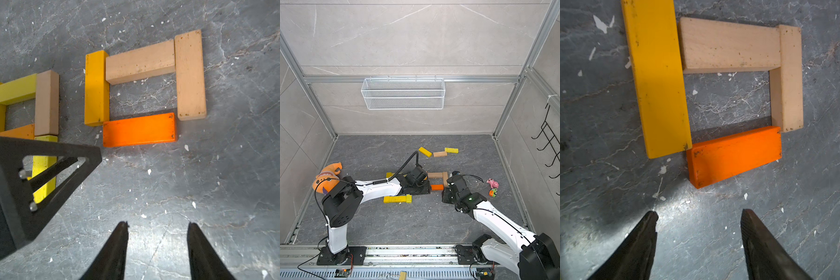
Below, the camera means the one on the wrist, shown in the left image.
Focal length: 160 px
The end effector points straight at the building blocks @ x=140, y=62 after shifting 1.0 in left and 3.2 in up.
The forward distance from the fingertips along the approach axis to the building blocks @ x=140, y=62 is 5.7 in.
